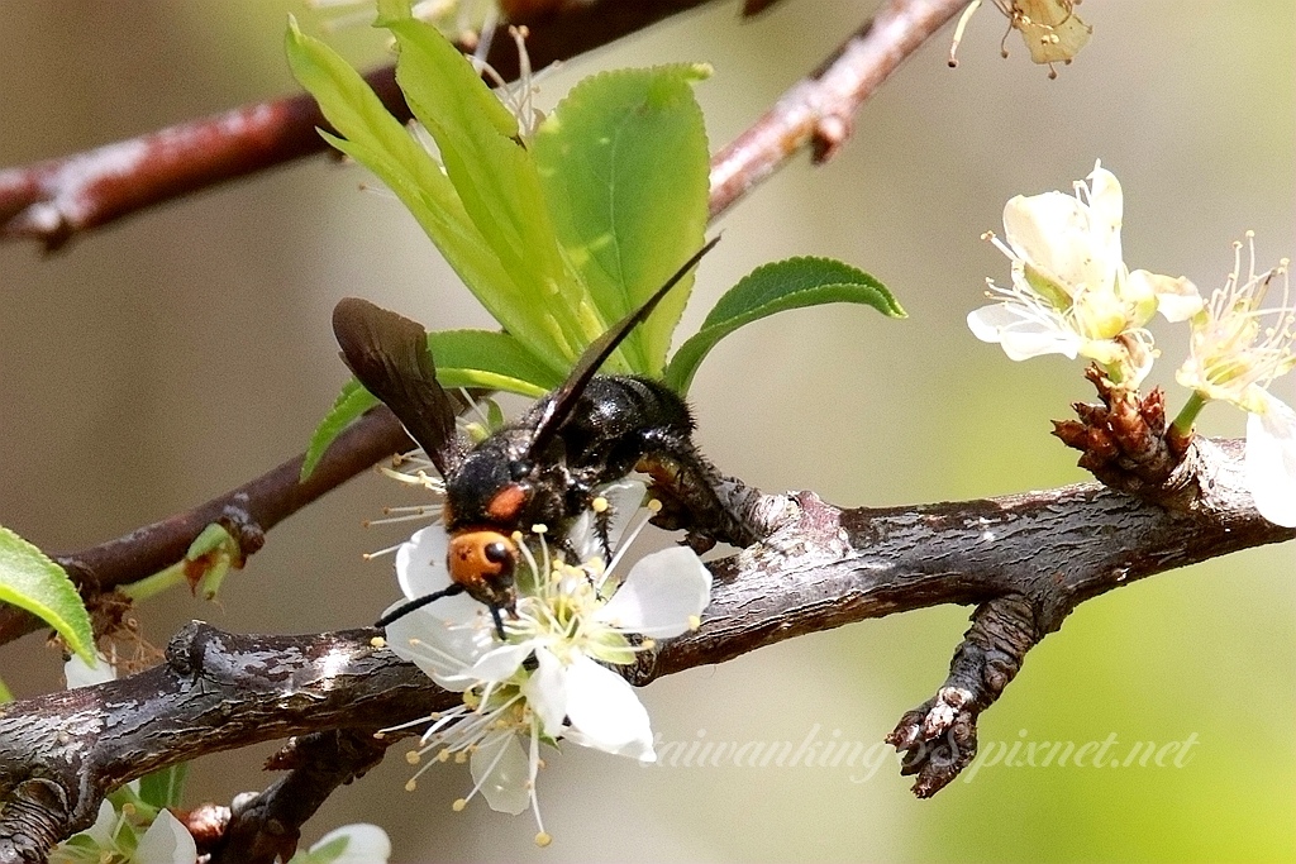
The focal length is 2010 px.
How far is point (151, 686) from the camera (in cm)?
14.0
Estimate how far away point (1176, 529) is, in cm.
15.1
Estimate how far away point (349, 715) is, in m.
0.139
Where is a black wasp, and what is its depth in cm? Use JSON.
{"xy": [532, 447], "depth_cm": 14.9}
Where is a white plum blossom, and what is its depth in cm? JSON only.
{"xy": [544, 649], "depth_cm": 14.2}
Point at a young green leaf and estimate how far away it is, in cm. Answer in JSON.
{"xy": [420, 187], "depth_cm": 15.4}
